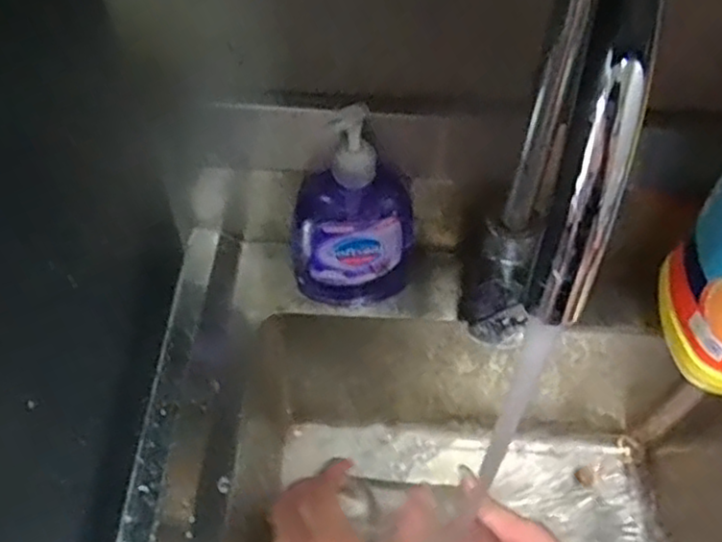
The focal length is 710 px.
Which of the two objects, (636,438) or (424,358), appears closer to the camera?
(424,358)

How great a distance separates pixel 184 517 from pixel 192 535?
0.014 metres

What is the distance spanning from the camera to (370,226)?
1.721 feet

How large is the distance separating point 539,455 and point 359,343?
280mm

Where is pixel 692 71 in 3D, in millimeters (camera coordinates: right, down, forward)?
(236, -142, 502)

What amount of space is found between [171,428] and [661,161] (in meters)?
0.433

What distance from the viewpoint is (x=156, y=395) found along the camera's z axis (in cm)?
54.1

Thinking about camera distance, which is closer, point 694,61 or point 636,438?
point 694,61

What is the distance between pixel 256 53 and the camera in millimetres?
555

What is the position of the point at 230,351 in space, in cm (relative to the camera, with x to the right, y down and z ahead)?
(-10.8, 6.6, 58.3)

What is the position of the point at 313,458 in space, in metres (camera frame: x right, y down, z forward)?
(-0.052, 0.207, 0.778)

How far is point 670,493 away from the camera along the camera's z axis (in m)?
0.754

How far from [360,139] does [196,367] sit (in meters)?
0.225

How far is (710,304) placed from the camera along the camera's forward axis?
49.1 cm

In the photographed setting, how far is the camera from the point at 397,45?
53.5 centimetres

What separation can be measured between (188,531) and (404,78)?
0.371 metres

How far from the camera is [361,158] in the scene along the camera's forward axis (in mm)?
492

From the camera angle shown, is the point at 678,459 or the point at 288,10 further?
the point at 678,459

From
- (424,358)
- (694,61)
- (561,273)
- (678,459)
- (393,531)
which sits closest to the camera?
(561,273)

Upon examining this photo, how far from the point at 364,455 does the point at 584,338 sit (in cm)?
28.1

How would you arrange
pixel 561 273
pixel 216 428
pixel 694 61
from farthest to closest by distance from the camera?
pixel 216 428 > pixel 694 61 > pixel 561 273

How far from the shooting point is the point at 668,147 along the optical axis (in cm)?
54.5

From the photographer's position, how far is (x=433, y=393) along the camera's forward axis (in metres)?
0.732
